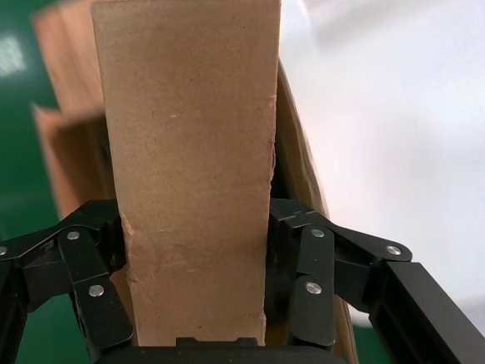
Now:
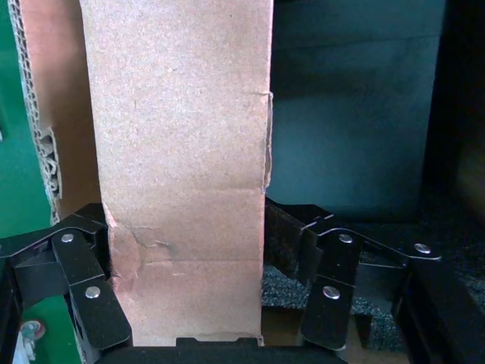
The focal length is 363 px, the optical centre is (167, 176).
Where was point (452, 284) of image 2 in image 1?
on the gripper
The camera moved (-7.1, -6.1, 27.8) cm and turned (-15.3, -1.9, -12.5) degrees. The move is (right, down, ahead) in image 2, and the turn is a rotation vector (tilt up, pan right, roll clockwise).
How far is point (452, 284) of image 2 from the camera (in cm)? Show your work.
In image 1: it moves with the camera, so can't triangulate
Depth ~ 9.7 cm
